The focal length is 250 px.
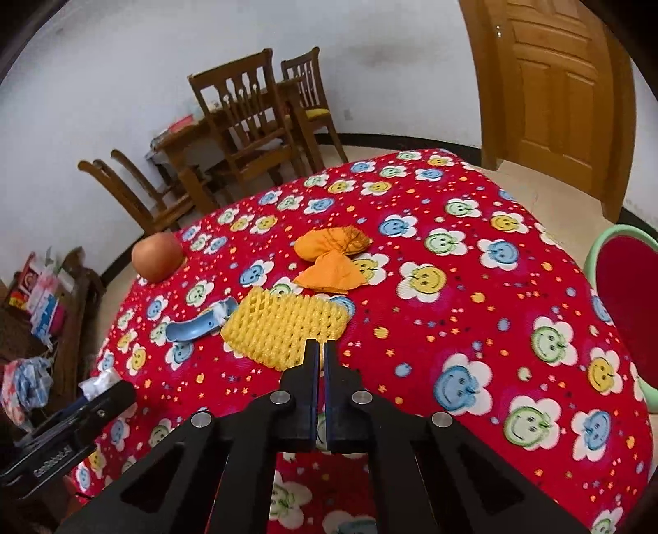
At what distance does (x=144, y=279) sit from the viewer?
0.336 meters

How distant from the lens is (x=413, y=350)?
147 mm

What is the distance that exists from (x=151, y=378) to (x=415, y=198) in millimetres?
331

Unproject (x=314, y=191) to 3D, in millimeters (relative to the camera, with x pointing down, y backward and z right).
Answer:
(-121, -330, -11)

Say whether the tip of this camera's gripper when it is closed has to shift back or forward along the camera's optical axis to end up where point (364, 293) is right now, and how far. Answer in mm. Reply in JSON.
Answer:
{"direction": "forward", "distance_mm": 59}

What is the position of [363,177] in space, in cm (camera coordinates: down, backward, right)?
(-14.0, -32.3, 5.5)

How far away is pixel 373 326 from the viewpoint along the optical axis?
168 mm

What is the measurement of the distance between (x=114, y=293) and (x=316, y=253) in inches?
92.99

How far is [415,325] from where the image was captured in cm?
15.7

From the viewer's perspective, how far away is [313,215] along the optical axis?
287 mm

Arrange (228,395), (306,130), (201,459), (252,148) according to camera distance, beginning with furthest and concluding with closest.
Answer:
1. (306,130)
2. (252,148)
3. (228,395)
4. (201,459)

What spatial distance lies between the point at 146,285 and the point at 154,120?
2.153 metres

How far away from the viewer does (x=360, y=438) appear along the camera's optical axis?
65mm

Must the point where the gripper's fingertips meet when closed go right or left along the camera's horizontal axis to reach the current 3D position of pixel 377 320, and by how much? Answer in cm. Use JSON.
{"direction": "right", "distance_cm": 3.6}

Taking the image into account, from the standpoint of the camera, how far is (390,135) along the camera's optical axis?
1647mm

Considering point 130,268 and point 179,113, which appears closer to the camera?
point 179,113

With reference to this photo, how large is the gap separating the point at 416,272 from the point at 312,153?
1.401 metres

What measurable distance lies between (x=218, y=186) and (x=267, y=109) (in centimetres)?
56.5

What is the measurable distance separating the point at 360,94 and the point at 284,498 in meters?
2.122

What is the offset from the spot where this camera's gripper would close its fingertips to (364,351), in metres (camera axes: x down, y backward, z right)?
(0.008, -0.027, 0.025)

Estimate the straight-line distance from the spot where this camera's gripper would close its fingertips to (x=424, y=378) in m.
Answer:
0.061

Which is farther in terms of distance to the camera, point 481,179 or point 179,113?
point 179,113

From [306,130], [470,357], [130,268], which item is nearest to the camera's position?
[470,357]

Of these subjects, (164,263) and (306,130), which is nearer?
(164,263)

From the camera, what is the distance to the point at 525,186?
1044 millimetres

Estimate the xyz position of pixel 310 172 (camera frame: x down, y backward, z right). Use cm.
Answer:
(-67.7, -149.1, -8.0)

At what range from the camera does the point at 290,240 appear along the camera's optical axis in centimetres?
26.7
